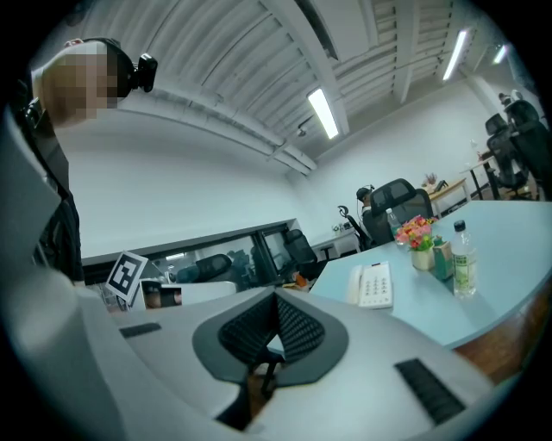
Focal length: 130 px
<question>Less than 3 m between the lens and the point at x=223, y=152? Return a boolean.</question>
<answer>True</answer>
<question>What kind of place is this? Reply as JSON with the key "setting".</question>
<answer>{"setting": "office"}</answer>
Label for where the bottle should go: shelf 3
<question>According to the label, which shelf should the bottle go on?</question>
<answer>The bottle should go on shelf 3.</answer>
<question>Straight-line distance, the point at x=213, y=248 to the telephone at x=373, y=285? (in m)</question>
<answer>roughly 1.70 m</answer>
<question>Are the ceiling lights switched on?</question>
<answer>Yes, they are on.</answer>
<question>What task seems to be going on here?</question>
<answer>Possibly handling things on a desk</answer>
